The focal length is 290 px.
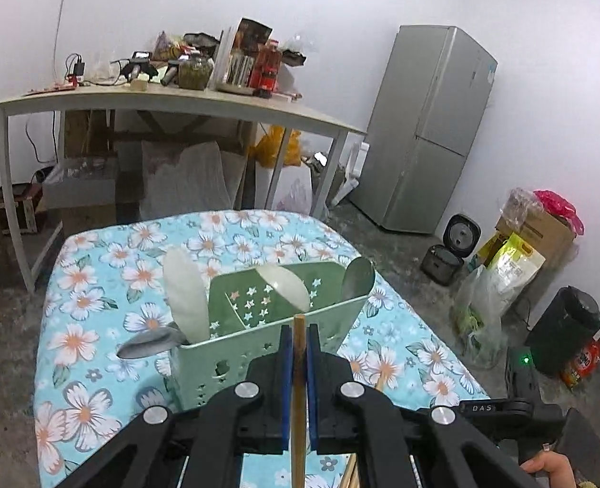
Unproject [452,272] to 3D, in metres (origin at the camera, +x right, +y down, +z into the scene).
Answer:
(0.972, 0.170, 1.683)

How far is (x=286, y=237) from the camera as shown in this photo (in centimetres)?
60.1

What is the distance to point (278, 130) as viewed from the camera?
1829 millimetres

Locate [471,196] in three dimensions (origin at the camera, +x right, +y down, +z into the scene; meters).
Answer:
(1.419, -0.411, 2.114)

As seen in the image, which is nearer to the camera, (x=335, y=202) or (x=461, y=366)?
(x=461, y=366)

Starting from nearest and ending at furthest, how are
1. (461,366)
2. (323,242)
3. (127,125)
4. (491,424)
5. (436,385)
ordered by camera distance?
(491,424)
(436,385)
(461,366)
(323,242)
(127,125)

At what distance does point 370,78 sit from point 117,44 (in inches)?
76.24

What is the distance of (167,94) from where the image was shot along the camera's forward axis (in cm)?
64.5

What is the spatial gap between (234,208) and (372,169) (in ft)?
3.985

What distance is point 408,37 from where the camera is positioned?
1778 millimetres

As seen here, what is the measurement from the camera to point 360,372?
0.357m

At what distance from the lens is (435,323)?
135.0cm

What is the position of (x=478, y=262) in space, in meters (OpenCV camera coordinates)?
(1.342, 0.118, 1.913)

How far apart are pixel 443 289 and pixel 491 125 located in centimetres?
144.2

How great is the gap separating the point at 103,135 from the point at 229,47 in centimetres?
96.9

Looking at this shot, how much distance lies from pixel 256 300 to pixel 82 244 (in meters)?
0.360

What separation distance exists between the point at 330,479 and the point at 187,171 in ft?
4.404

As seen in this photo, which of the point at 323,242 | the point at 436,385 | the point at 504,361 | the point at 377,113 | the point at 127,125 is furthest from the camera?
the point at 377,113

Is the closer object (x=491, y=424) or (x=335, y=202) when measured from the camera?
(x=491, y=424)

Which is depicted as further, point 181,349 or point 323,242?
point 323,242

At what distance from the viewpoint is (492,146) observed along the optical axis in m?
1.891

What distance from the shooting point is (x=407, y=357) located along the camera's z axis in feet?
1.299

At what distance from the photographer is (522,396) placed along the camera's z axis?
21.1 cm
